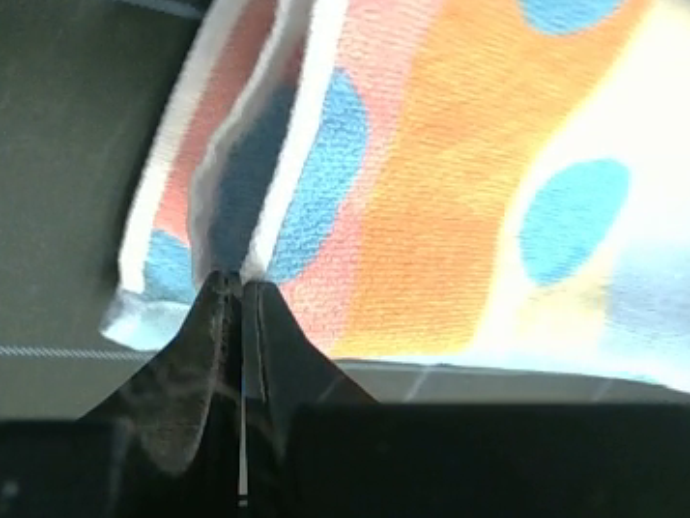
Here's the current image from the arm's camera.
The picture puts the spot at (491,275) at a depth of 223 mm.
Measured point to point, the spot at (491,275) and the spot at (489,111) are 53 mm apart.
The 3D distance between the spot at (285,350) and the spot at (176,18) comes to 96 mm.
